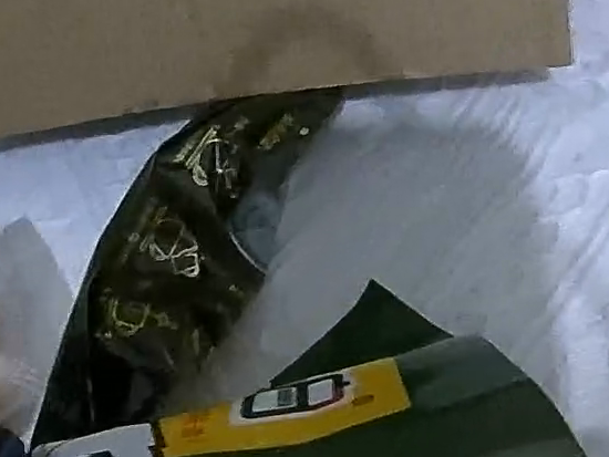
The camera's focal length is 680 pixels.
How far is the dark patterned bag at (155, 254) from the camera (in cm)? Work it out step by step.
Actual size ≈ 4.4 cm
Edge pixels: (103, 232), (253, 297)
Apparent size = √((253 - 103)² + (297 - 232)²) = 163 px
Depth = focal length × actual size / apparent size = 680 × 4.4 / 163 = 18.4 cm
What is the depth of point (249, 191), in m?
0.187
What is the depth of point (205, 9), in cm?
18.5
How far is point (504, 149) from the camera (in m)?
0.184
